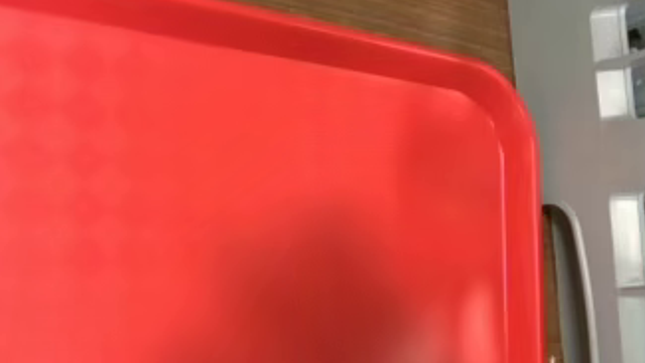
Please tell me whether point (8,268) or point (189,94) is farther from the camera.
Point (189,94).

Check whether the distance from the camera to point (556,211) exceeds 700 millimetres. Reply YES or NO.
NO.

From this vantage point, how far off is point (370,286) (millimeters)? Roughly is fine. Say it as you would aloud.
Two hundred ninety-seven millimetres.

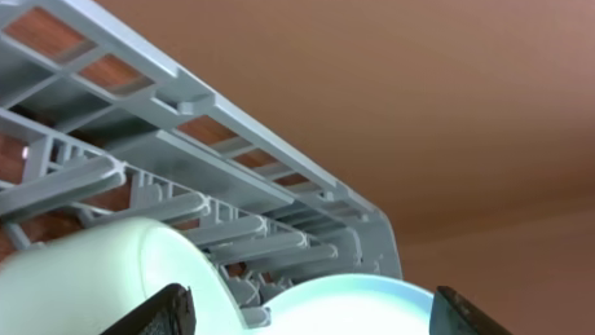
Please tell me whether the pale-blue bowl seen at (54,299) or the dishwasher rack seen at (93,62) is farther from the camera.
The dishwasher rack.

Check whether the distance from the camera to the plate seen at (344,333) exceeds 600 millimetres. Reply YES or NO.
NO.

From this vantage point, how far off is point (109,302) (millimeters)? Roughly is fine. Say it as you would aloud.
One hundred forty-seven millimetres.

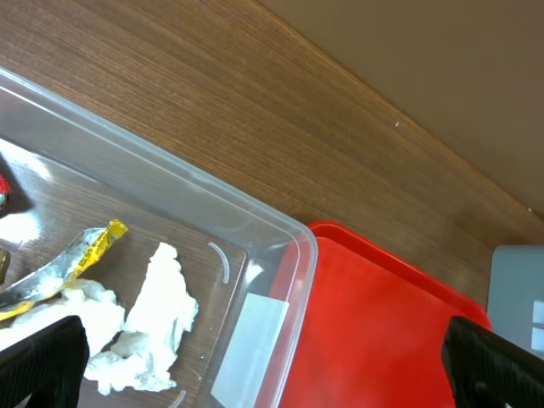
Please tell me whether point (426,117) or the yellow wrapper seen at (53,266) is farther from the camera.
Point (426,117).

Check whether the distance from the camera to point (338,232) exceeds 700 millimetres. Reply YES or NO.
NO.

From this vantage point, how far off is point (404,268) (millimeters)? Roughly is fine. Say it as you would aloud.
Three hundred ninety-six millimetres.

